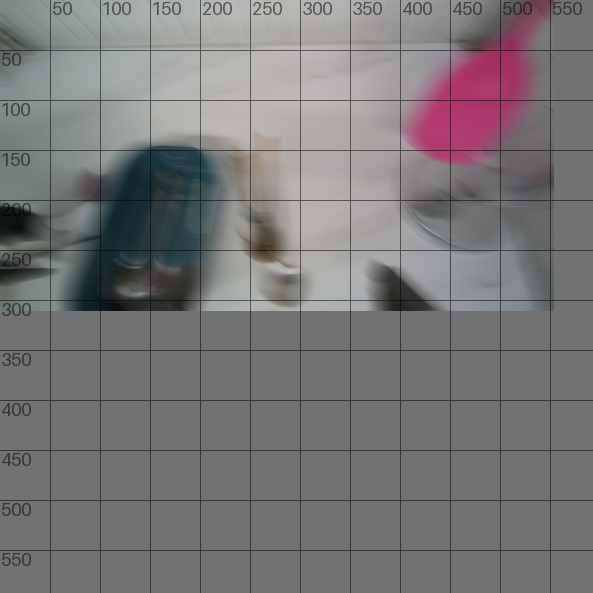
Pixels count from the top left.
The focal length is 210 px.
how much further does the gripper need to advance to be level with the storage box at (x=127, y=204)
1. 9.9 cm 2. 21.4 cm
2

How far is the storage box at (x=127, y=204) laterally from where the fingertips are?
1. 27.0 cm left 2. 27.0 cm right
1

